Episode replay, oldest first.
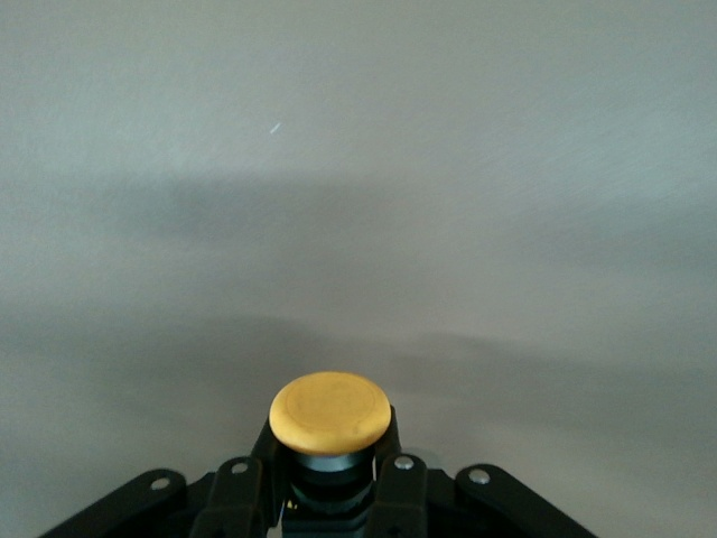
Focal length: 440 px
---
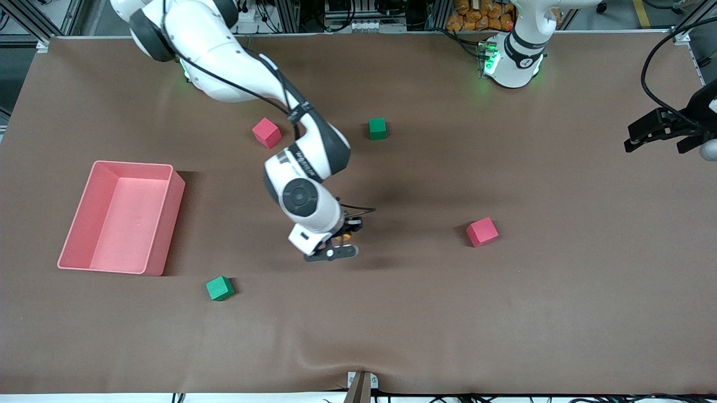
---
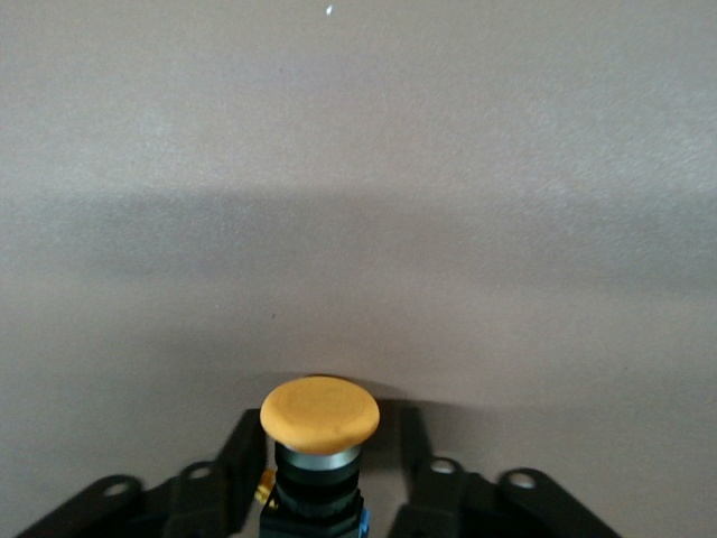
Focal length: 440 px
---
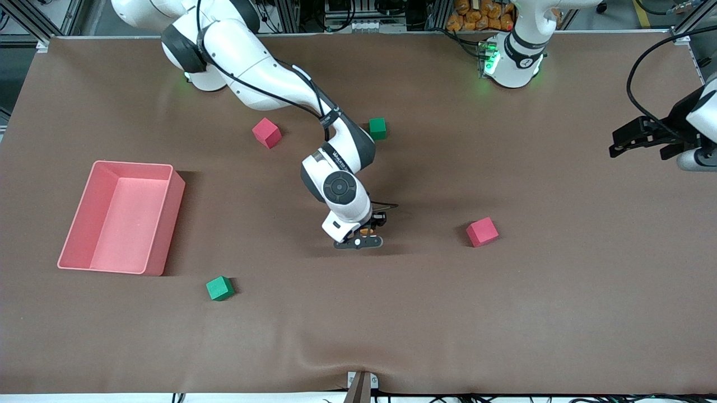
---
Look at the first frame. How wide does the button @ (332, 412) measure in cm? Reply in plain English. Approximately 3.8 centimetres.
